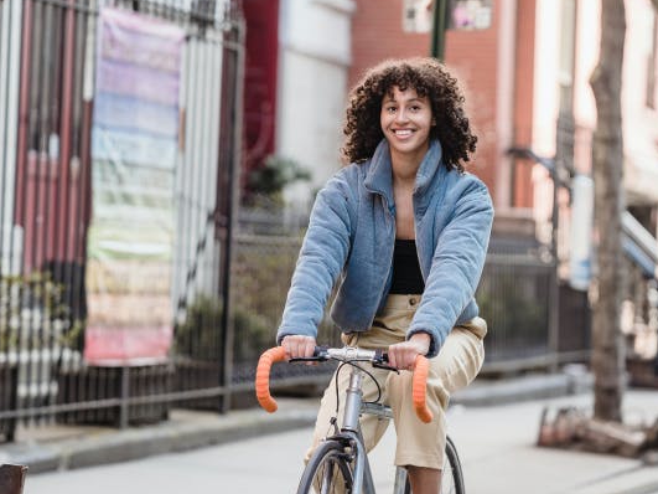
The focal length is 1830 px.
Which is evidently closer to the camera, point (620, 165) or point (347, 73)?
point (620, 165)

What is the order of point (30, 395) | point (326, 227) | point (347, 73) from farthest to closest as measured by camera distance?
point (347, 73) > point (30, 395) > point (326, 227)

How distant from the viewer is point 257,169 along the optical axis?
19578 millimetres

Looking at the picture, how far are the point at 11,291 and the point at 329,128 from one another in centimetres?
1110

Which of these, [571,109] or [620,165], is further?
[571,109]

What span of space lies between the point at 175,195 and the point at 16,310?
4.98 ft

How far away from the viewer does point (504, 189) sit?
22.1 m

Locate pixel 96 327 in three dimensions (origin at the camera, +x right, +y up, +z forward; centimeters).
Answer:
(-142, -49, 1114)

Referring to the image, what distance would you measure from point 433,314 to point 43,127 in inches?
229

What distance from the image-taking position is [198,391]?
1248cm

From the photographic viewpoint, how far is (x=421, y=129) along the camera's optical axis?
19.4 ft

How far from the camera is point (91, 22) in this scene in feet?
39.3

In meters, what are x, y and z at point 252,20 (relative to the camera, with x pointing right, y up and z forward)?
(-0.86, 2.52, 20.31)

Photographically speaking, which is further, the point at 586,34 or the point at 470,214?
the point at 586,34

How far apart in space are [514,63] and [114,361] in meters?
12.5

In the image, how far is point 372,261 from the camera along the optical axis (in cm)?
585

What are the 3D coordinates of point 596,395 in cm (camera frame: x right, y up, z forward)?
(190, -105, 1302)

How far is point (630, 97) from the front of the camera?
27.1 metres

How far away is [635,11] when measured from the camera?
27613mm

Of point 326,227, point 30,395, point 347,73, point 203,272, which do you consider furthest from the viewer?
point 347,73

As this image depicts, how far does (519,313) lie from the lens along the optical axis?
61.6ft

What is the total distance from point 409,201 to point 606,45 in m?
7.62

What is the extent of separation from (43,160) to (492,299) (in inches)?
305
